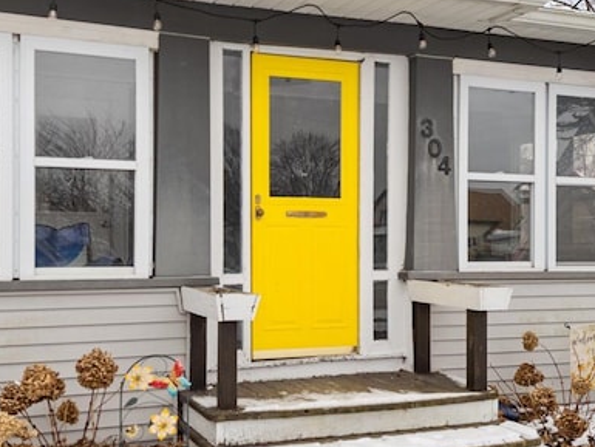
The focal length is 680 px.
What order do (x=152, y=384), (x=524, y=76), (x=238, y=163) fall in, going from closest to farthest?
(x=152, y=384)
(x=238, y=163)
(x=524, y=76)

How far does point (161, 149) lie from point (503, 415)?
2.98 meters

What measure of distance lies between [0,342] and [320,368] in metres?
2.07

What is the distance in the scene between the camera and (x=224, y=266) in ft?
14.5

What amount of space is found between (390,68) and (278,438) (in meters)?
2.70

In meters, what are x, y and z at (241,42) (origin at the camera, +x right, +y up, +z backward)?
(-0.37, 1.18, -4.45)

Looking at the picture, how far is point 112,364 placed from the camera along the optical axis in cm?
358

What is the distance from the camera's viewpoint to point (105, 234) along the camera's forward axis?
4.15 meters

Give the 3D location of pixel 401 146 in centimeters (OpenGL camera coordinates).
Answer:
(73, 55, -491)

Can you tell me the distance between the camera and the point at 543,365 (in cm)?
539

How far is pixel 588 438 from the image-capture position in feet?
15.2

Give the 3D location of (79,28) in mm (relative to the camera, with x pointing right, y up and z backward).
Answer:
(-1325, 1183, -4050)

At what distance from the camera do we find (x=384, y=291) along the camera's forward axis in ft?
15.9

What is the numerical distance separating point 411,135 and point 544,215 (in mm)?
1351

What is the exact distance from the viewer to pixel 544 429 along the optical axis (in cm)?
468

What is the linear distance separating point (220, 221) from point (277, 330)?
0.83 m

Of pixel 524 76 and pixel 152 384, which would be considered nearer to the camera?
pixel 152 384

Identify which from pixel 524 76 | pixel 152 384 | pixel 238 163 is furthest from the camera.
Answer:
pixel 524 76

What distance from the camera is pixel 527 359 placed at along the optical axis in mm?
5305

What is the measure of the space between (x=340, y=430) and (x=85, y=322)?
165 centimetres

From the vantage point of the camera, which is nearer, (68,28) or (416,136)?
(68,28)

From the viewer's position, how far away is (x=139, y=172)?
4198mm

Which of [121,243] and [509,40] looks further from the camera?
[509,40]
